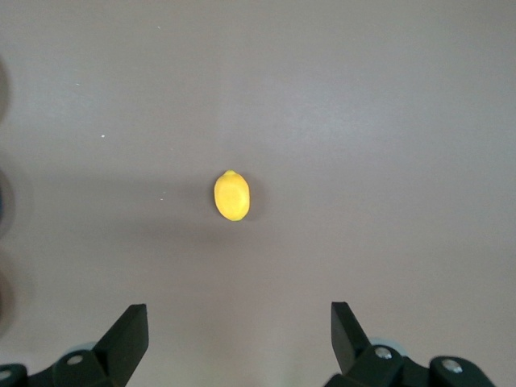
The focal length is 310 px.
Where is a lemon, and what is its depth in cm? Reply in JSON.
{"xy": [231, 189], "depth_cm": 54.1}
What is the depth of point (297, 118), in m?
0.563
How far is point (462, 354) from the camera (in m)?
0.629
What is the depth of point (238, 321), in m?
0.631
